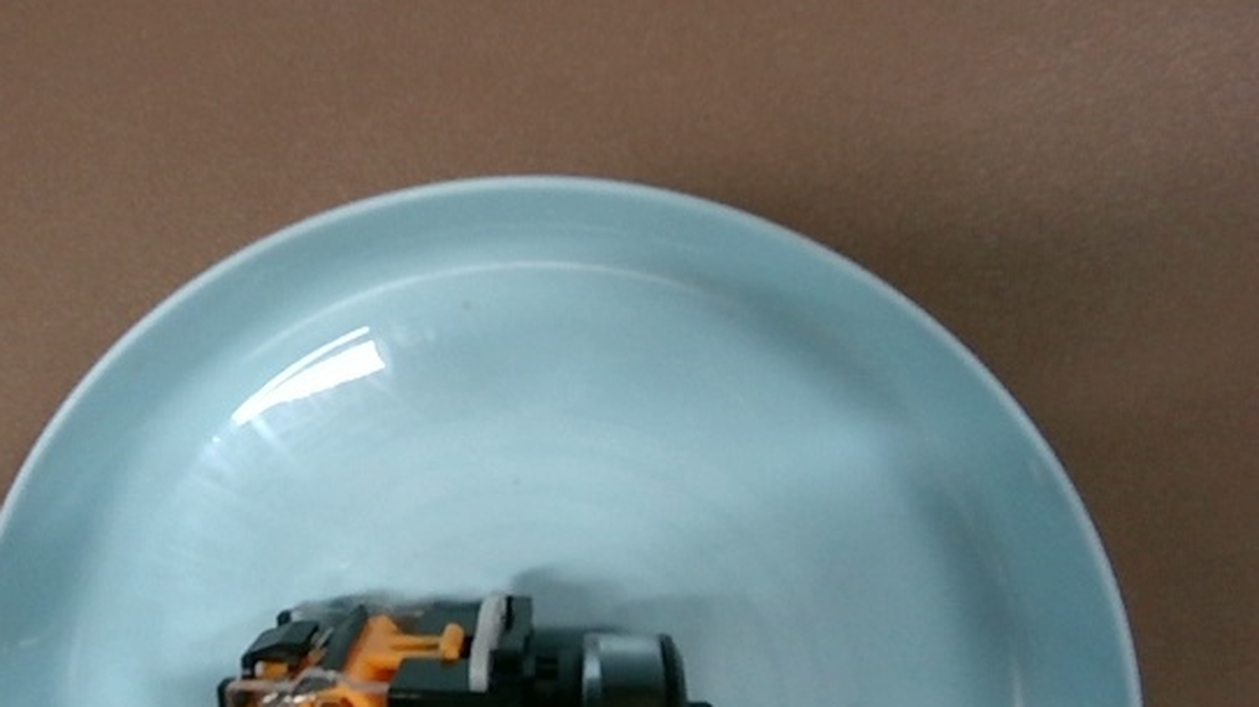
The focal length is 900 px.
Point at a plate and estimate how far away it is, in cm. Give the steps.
Location: (617, 402)
Opposite edges: (6, 501), (1112, 578)
Apparent size = sqrt((1112 - 6)^2 + (578 - 501)^2) = 1109 px
Actual size ≈ 16.8 cm
Depth = focal length * actual size / apparent size = 900 * 16.8 / 1109 = 13.6 cm
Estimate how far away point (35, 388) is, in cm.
15.7
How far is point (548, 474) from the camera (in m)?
0.148
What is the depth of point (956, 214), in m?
0.145
